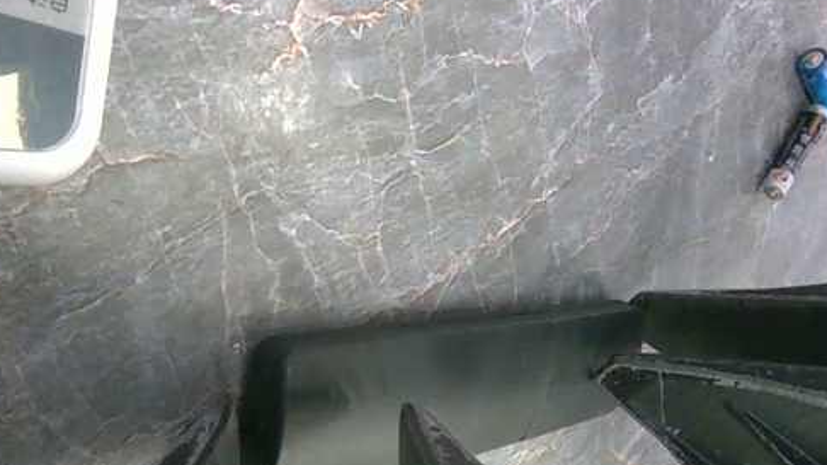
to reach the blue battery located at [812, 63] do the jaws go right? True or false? true
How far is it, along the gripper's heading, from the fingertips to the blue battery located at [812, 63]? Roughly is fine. approx. 0.17 metres
